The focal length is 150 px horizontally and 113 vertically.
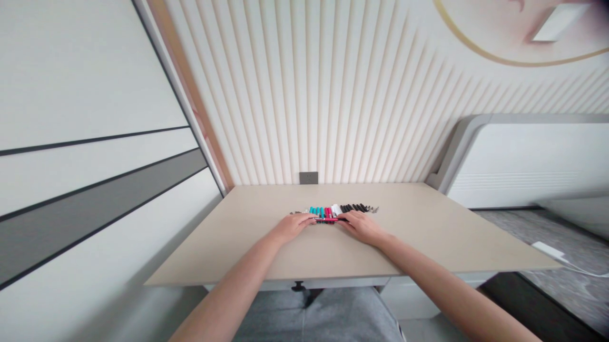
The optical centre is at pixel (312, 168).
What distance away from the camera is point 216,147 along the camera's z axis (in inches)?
23.90

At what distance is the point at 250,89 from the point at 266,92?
51 mm

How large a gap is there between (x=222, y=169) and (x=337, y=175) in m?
0.526

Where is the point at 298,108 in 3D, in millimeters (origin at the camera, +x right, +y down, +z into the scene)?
(-49, -280, 531)

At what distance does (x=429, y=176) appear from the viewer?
75.7cm

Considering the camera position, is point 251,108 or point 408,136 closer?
point 251,108

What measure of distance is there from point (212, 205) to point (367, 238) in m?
0.587

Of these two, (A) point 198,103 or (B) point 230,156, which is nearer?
(A) point 198,103

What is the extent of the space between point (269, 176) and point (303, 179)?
0.159 meters

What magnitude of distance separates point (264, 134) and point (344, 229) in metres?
0.515

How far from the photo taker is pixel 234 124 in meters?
0.552

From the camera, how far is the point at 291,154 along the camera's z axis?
641 mm

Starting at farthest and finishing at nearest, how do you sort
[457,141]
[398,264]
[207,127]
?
1. [457,141]
2. [207,127]
3. [398,264]

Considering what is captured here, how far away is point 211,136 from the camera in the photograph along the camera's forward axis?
0.577 metres

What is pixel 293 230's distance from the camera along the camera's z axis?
15.21 inches

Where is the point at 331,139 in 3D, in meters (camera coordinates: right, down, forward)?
(0.079, -0.157, 0.613)

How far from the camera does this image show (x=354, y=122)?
1.893 feet

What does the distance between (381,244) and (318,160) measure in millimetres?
443

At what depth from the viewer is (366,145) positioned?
641 mm

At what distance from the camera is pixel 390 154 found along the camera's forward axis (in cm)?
67.4

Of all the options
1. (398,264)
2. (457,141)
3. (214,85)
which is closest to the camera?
(398,264)

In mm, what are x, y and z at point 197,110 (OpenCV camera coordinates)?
(-394, -263, 517)
